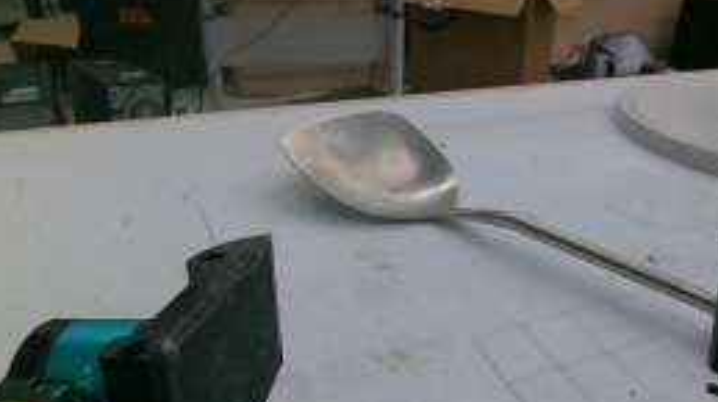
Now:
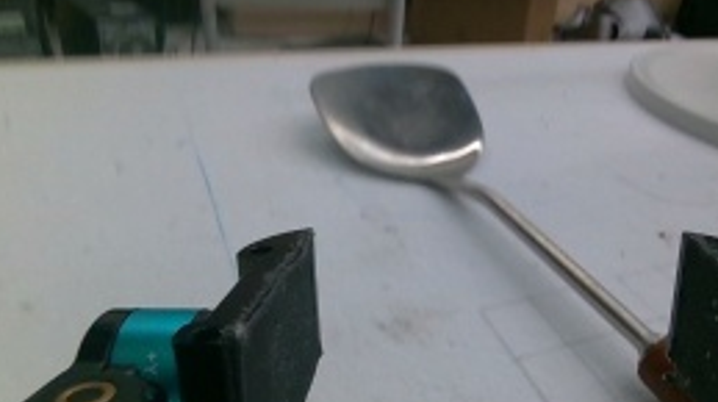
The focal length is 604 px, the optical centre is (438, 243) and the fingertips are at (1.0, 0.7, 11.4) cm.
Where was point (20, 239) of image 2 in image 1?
[33, 293]
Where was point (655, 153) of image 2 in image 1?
[643, 182]
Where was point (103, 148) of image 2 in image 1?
[111, 204]
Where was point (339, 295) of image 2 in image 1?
[337, 331]
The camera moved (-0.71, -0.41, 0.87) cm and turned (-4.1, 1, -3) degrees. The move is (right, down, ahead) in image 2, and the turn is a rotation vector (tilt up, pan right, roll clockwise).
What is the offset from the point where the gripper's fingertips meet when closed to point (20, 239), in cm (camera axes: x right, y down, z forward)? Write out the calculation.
Match in image 1: (33, 293)
Lens distortion: small
With the camera's turn undone = (33, 293) rotated by (4.1, -1, 3) degrees = (17, 228)
Shift in y = 228 - 239 = -11 px
Pixels from centre = 228 - 243 = -15 px
Depth = (focal length * move down - pixels from centre * move ahead) / shift = (604 * (-0.41) - (-15) * 0.87) / (-11) = (-247.64 - (-13.05)) / (-11) = -234.59 / (-11) = 21.3 cm
Right of the camera: about -14.9 cm
Down from the camera: about -0.1 cm
Offset = (right, down, depth) - fingertips = (-14.9, -0.1, 21.3) - (1.0, 0.7, 11.4) = (-15.9, -0.8, 9.9) cm
If I closed now, would that point be between the fingertips? no
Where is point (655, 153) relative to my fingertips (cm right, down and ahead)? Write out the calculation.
Match in image 1: (643, 182)
Lens distortion: small
With the camera's turn undone = (643, 182) rotated by (4.1, -1, 3) degrees = (637, 149)
Shift in x = 637 - 655 = -18 px
Pixels from centre = 637 - 438 = 199 px
Depth = (focal length * move right - pixels from centre * move ahead) / shift = (604 * (-0.71) - 199 * 0.87) / (-18) = (-428.84 - 173.13) / (-18) = -601.97 / (-18) = 33.4 cm
Right of the camera = (x - centre x) * depth / focal length = (655 - 438) * 33.4 / 604 = 12.0 cm
Down from the camera = (y - centre y) * depth / focal length = (153 - 243) * 33.4 / 604 = -5.0 cm
Offset = (right, down, depth) - fingertips = (12.0, -5.0, 33.4) - (1.0, 0.7, 11.4) = (11.0, -5.7, 22.0) cm
If I closed now, would that point be between the fingertips? no
